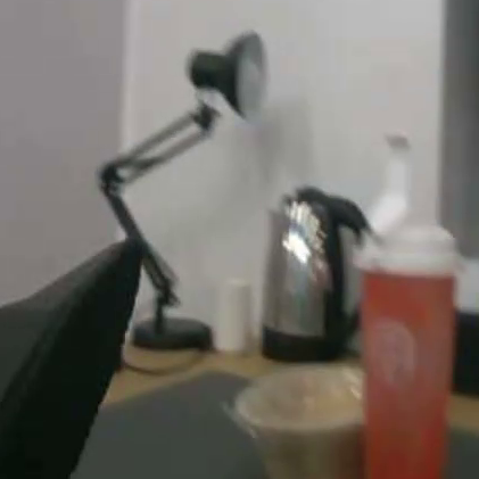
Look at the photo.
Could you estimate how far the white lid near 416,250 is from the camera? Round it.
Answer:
It's 41 centimetres away.
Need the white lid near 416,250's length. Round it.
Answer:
Roughly 7 centimetres.
